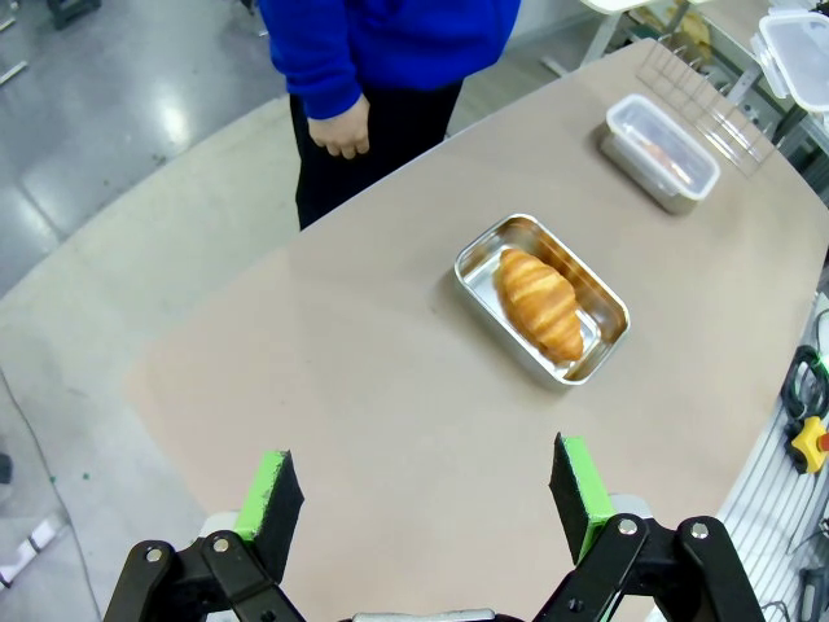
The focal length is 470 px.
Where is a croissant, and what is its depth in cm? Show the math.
Pixel: (536, 297)
Endpoints: (500, 263), (584, 347)
Size in pixels = √((584 − 500)² + (347 − 263)²) = 119 px
Physical size ≈ 13.2 cm
Depth = focal length × physical size ÷ size in pixels = 470 × 13.2 ÷ 119 = 52.1 cm
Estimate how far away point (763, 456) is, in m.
0.645
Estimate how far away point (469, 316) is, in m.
0.518
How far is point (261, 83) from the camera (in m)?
1.828
